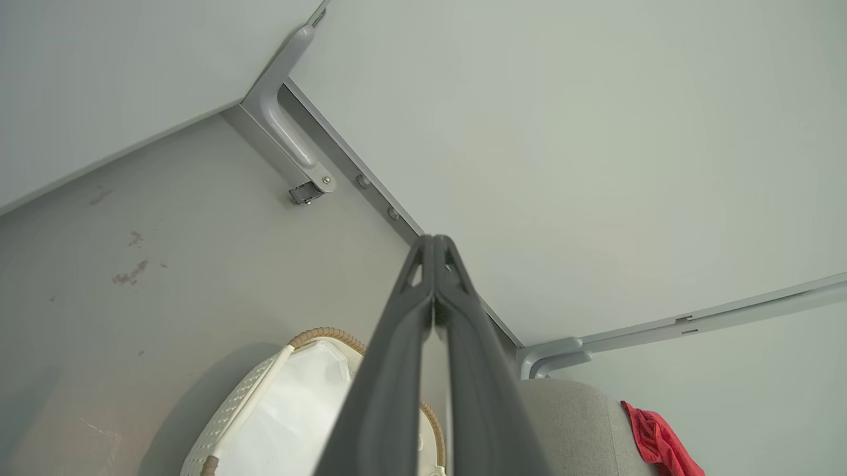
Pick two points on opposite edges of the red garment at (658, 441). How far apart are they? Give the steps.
Actual size: about 6.8 cm
Edges: (640, 455), (672, 431)
Size in pixels = sqrt((672 - 640)^2 + (455 - 431)^2) = 40 px
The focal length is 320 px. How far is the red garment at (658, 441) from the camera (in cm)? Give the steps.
Depth = focal length * actual size / size in pixels = 320 * 6.8 / 40 = 54.4 cm
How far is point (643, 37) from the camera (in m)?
0.446
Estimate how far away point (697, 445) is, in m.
0.998
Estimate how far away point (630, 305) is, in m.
0.752
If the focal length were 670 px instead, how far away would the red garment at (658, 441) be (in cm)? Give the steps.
Depth = focal length * actual size / size in pixels = 670 * 6.8 / 40 = 113.9 cm
